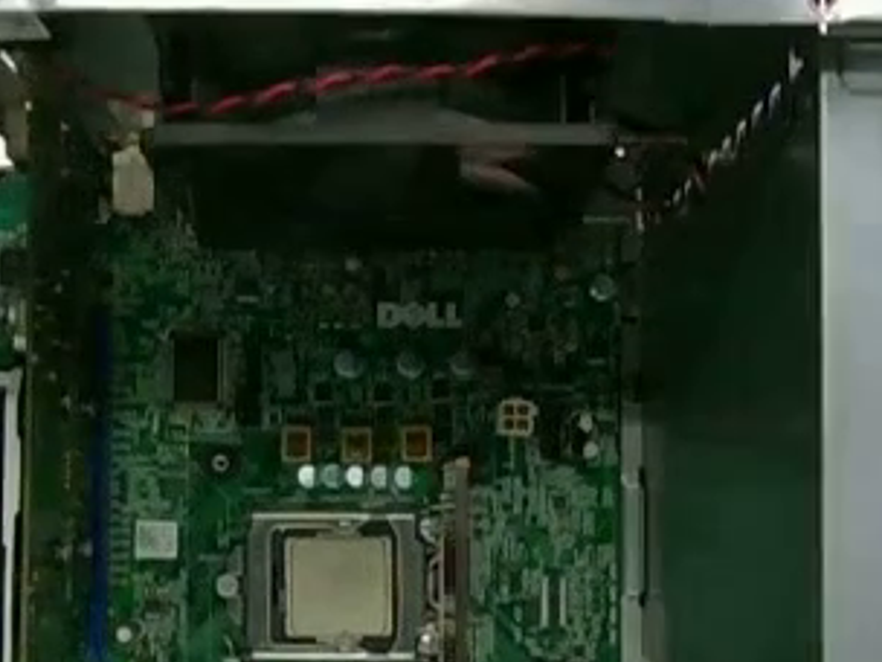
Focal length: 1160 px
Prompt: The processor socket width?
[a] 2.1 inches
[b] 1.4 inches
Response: a

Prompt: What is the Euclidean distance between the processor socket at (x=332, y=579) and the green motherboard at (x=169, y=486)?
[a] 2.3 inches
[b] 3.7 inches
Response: a

